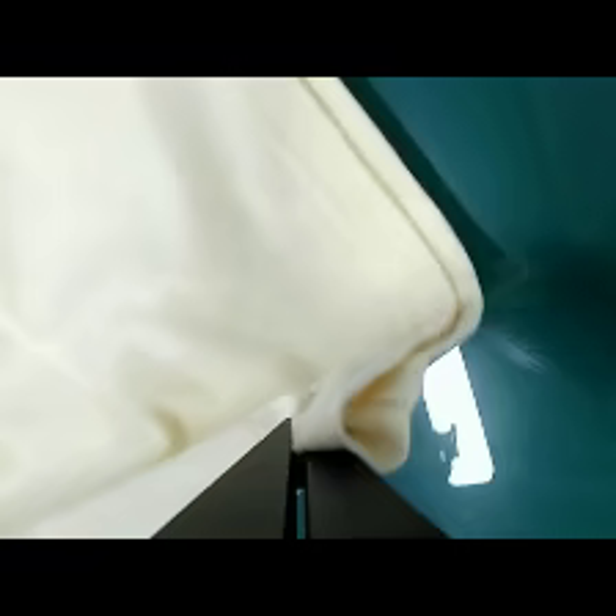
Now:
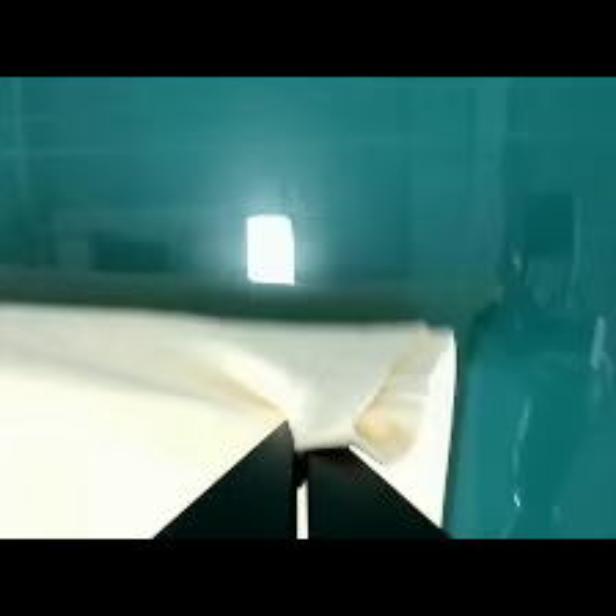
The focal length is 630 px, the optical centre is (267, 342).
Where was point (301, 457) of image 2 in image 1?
on the gripper
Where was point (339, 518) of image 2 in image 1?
on the gripper
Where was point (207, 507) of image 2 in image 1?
on the gripper
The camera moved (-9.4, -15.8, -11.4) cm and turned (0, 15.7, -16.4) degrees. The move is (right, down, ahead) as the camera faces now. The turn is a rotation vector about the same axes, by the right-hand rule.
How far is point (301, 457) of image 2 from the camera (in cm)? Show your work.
Match in image 1: it moves with the camera, so can't triangulate
Estimated depth ≈ 14.5 cm
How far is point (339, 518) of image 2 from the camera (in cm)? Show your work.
Match in image 1: it moves with the camera, so can't triangulate
Estimated depth ≈ 11.1 cm
